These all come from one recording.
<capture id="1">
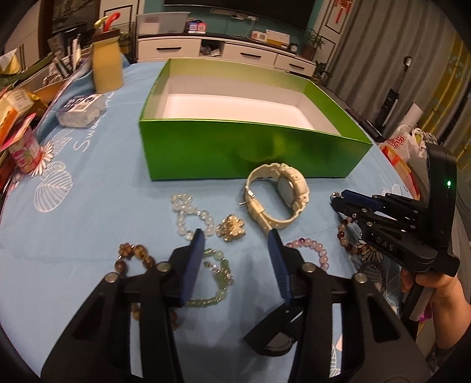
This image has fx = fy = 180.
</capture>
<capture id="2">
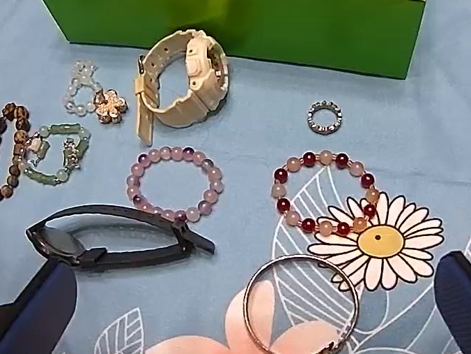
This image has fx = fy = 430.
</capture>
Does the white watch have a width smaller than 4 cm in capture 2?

No

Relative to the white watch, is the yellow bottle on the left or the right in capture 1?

Left

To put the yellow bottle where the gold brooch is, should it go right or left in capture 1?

Right

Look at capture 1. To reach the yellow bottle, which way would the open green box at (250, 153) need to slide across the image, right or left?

Left

